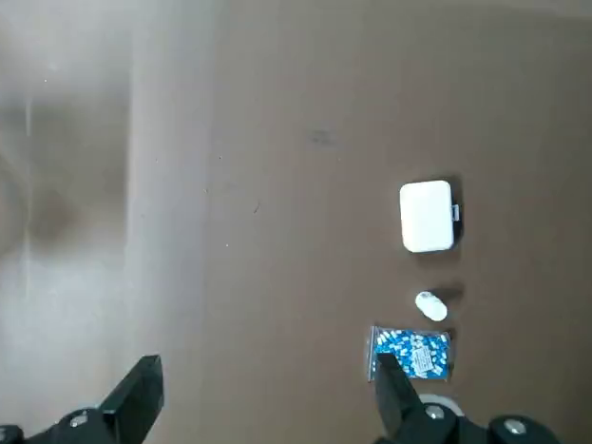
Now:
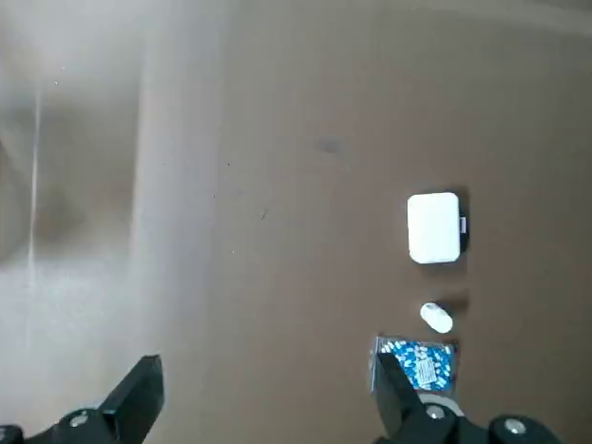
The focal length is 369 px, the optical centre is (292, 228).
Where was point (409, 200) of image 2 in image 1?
[401, 189]
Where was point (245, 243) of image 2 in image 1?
[239, 237]
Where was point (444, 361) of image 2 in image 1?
[440, 349]
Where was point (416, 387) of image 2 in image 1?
[413, 376]
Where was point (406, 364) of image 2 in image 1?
[402, 353]
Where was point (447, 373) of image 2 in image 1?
[443, 361]
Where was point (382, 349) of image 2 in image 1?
[378, 339]
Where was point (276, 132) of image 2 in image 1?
[266, 125]
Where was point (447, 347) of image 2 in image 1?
[442, 335]
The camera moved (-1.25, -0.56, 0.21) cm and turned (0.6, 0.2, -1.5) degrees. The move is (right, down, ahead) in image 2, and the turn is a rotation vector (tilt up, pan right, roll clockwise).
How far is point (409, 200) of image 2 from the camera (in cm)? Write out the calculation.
In image 1: (401, 189)
Lens distortion: small
Corrected for the turn = (401, 189) rotated by (-0.6, -0.2, 1.5) degrees = (400, 196)
Parallax in x = 400 - 409 = -9 px, too small to triangulate
Estimated depth ≈ 59.6 cm
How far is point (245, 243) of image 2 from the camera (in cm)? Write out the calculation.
In image 1: (239, 237)
Lens distortion: small
Corrected for the turn = (239, 237) rotated by (-0.6, -0.2, 1.5) degrees = (237, 239)
Parallax in x = 237 - 245 = -8 px, too small to triangulate
Estimated depth ≈ 60.5 cm
